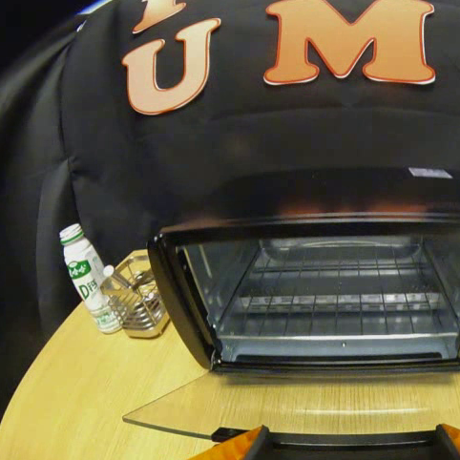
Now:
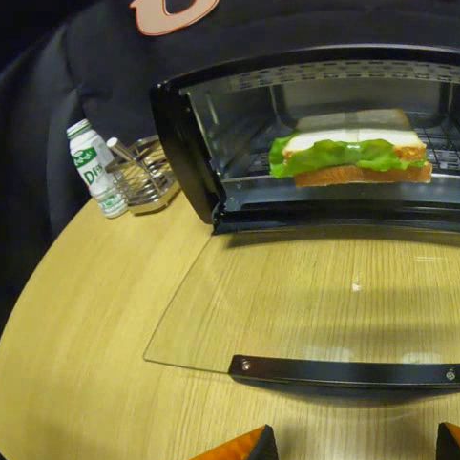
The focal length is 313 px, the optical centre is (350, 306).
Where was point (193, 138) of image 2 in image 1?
[190, 295]
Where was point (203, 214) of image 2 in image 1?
[200, 359]
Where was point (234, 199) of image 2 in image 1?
[229, 350]
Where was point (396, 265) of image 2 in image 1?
[375, 408]
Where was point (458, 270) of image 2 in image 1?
[429, 400]
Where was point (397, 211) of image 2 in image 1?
[375, 363]
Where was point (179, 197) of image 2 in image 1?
[172, 327]
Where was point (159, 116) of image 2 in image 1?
[156, 263]
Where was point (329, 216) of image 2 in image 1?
[315, 366]
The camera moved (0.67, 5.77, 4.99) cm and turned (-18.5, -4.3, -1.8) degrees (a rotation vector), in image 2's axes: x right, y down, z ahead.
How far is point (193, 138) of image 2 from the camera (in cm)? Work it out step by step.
Match in image 1: (190, 295)
Lens distortion: too large to triangulate
Depth by eye: about 18.8 cm
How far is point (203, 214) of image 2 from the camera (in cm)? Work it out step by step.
Match in image 1: (200, 359)
Lens distortion: too large to triangulate
Depth by eye: about 25.2 cm
